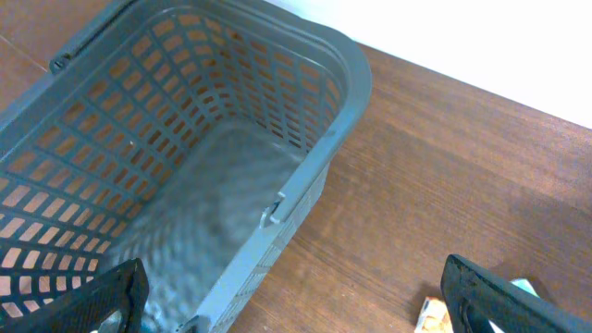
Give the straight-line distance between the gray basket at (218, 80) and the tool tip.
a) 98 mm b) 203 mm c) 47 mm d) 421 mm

d

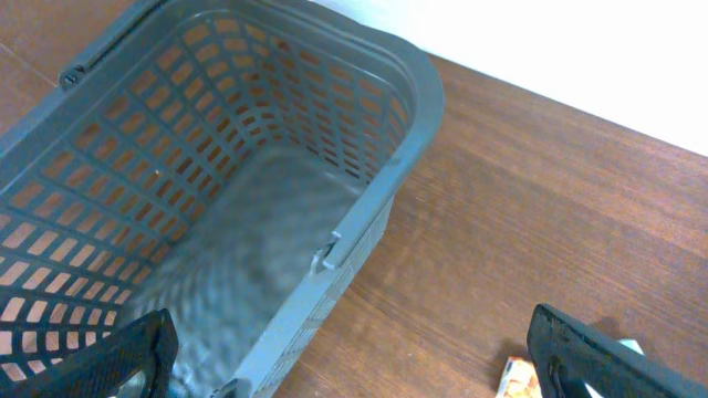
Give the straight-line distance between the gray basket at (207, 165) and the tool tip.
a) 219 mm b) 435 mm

b

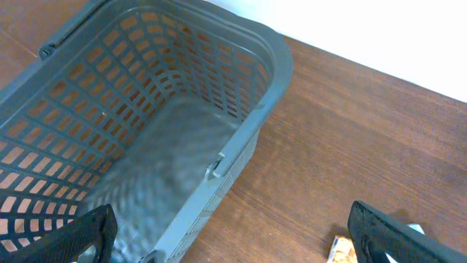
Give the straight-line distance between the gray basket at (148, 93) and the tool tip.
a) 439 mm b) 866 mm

a

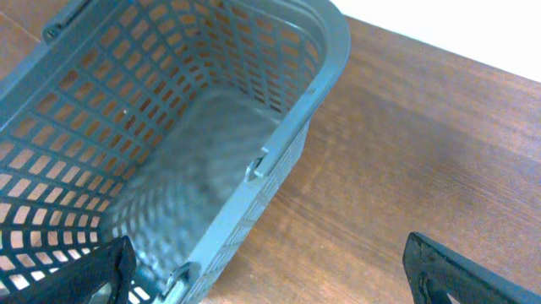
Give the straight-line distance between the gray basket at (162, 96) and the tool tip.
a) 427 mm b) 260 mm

a

